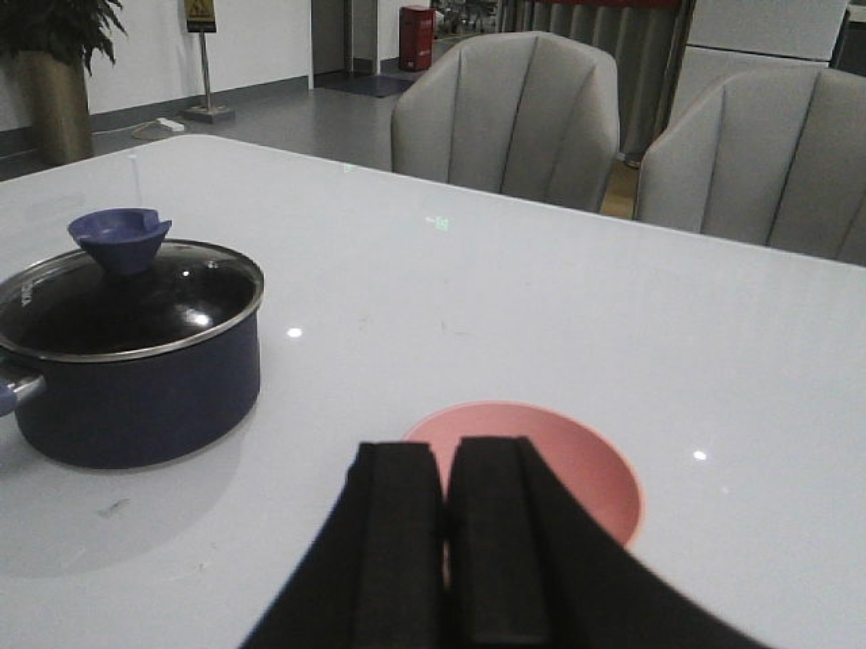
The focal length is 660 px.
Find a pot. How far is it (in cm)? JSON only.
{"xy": [130, 337], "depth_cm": 39.4}
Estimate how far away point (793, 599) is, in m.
0.369
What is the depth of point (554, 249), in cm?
78.8
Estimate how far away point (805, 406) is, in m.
0.534
